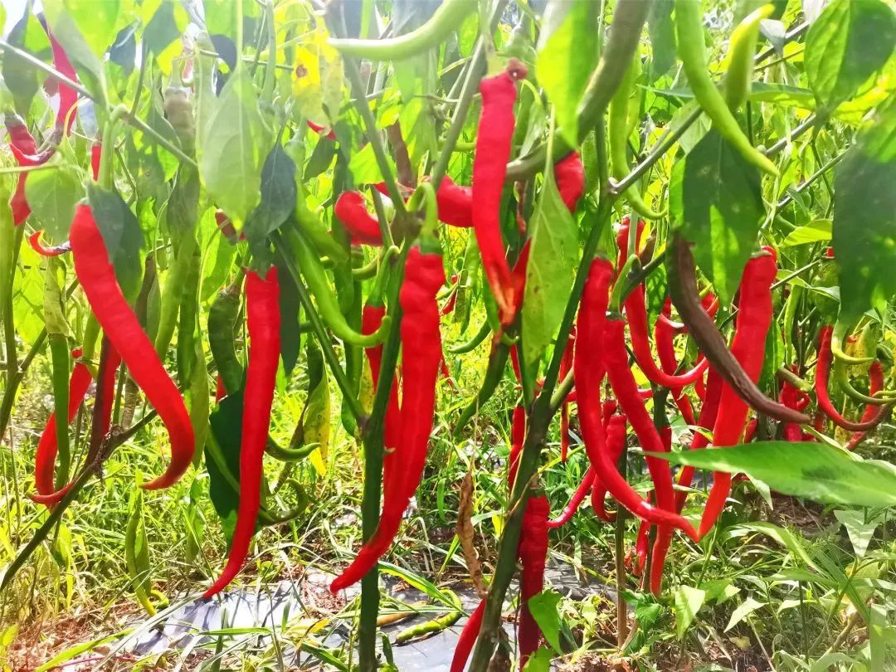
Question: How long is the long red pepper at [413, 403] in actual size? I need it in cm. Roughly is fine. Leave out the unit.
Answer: 20

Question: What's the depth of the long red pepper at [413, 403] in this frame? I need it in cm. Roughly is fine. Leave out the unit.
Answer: 51

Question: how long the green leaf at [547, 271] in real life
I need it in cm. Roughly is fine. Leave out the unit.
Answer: 10

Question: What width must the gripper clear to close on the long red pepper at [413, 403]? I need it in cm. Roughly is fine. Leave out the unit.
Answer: 2

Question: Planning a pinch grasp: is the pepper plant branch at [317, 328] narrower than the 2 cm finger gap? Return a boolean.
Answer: True

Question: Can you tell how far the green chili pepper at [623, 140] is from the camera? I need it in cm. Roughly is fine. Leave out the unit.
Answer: 49

